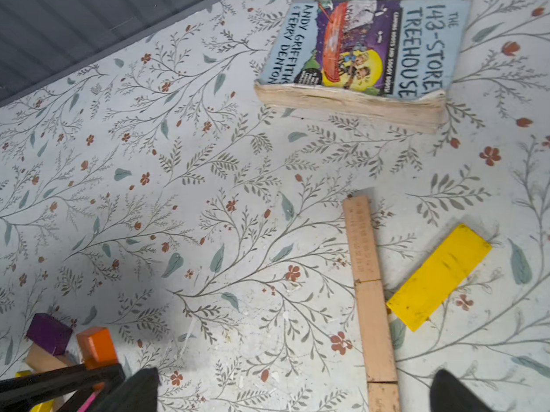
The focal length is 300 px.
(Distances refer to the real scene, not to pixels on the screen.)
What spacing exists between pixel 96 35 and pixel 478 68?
584mm

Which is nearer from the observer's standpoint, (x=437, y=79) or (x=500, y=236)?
(x=500, y=236)

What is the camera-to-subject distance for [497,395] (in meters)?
0.209

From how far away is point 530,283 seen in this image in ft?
0.722

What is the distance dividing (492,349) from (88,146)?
22.01 inches

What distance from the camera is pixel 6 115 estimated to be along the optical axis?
0.601 metres

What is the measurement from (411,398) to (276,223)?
19.4cm

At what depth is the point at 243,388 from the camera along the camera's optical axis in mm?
287

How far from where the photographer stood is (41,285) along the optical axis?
1.435ft

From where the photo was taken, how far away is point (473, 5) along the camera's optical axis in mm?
300

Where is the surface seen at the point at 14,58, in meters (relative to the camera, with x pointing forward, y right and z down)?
(0.573, -0.462, -0.244)

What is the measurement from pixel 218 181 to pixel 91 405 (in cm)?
23.0

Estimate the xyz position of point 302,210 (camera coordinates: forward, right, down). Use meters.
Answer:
(0.315, 0.030, 0.005)

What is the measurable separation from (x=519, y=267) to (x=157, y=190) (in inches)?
15.65

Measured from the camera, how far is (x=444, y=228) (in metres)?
0.256

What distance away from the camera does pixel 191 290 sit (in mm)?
340

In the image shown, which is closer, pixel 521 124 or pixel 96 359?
pixel 96 359

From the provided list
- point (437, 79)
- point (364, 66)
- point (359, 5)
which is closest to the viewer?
point (437, 79)

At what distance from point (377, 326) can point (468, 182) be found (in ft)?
0.478

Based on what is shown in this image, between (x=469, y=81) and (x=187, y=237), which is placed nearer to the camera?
(x=469, y=81)

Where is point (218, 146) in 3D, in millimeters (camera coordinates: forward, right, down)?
(383, -70, -69)

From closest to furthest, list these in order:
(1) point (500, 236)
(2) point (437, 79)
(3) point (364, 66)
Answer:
1. (1) point (500, 236)
2. (2) point (437, 79)
3. (3) point (364, 66)

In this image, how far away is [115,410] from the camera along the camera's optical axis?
7.6cm
